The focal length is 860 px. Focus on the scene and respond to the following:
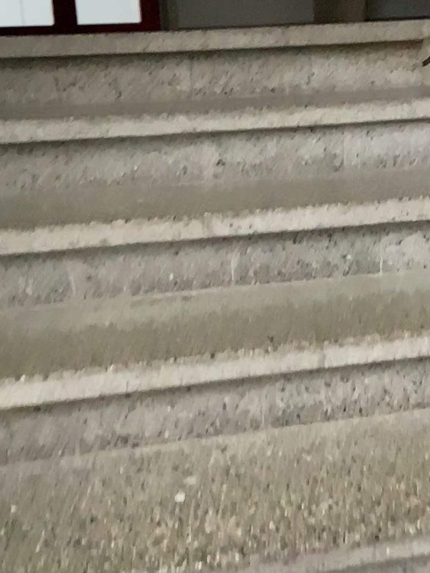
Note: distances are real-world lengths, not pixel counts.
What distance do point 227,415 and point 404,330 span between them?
33cm

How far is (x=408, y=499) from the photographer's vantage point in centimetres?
124

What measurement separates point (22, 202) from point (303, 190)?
59 cm

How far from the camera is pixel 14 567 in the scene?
45.0 inches

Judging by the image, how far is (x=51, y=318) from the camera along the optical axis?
160 centimetres

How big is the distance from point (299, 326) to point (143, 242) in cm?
34

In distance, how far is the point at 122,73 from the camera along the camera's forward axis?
2128 mm

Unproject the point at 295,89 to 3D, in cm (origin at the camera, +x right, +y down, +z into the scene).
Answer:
(20, -50, 215)

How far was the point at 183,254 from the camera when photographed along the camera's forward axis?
1636 millimetres

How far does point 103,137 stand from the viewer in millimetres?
1871

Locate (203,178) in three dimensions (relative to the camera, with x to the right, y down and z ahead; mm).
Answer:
(-25, -233, 1840)

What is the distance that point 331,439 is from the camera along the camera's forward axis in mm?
1433

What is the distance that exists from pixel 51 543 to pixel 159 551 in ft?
0.49

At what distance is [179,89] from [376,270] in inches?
28.9

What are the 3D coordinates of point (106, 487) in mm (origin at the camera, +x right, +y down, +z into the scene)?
(-162, 304, 1330)

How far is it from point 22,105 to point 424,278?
39.0 inches

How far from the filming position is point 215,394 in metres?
1.40

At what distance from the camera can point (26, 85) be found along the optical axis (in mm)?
2054
